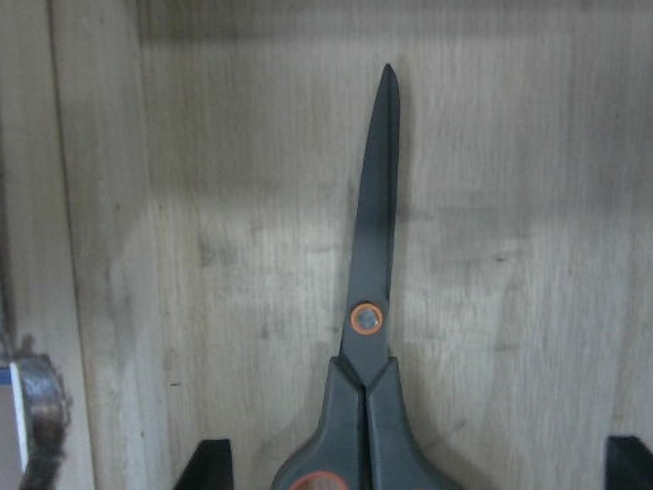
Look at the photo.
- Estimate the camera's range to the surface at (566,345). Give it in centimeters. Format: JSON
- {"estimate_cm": 20.7}
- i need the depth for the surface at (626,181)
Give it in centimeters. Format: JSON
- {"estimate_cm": 19.5}
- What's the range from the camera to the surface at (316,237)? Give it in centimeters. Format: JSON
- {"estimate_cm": 20.4}
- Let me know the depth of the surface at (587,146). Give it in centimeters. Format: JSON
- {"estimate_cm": 19.3}
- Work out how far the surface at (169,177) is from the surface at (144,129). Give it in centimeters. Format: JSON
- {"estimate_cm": 1.7}
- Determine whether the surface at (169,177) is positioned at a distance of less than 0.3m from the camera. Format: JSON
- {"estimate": true}
